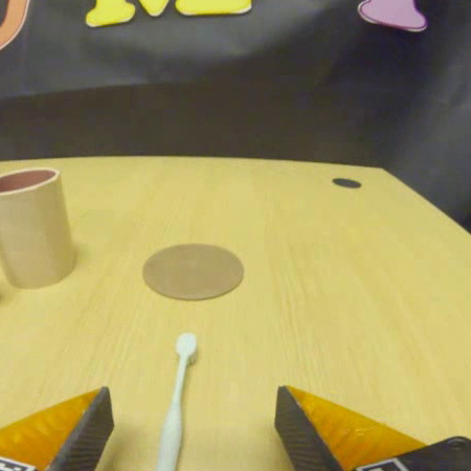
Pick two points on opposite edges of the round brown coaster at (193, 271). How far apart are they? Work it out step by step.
Physical span ≈ 9.0 cm
Opposite edges: (142, 272), (244, 272)
Span in the image = 244 - 142 = 102 px
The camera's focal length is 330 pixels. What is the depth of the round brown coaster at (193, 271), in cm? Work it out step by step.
Depth = focal length * physical span / span in the image = 330 * 9.0 / 102 = 29.1 cm
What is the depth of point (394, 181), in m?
0.566
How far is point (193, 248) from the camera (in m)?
0.333
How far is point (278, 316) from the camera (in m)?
0.238
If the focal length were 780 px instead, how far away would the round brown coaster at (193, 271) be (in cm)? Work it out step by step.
Depth = focal length * physical span / span in the image = 780 * 9.0 / 102 = 68.8 cm
